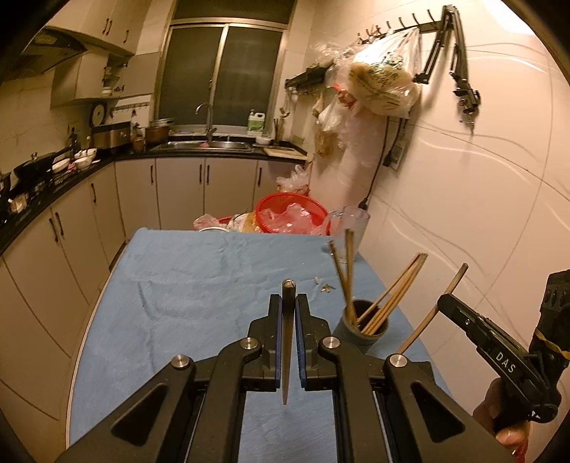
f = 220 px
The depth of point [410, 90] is 44.4 cm.
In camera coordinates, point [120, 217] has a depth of 137.8 cm.
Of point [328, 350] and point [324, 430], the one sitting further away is point [324, 430].
